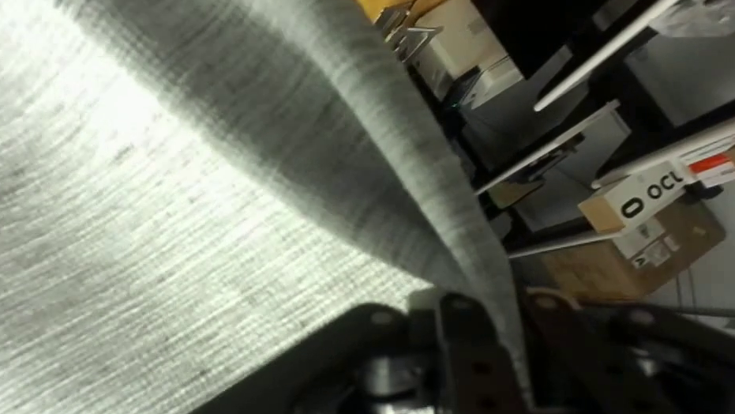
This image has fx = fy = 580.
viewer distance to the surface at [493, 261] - 146 millimeters
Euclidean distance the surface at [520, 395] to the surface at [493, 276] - 54 millimeters
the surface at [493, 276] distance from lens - 144 millimeters
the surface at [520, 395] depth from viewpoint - 92 millimeters
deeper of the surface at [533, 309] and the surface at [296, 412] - the surface at [533, 309]
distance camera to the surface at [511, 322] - 127 millimeters
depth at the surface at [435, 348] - 121 millimeters
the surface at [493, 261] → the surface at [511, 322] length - 22 millimeters
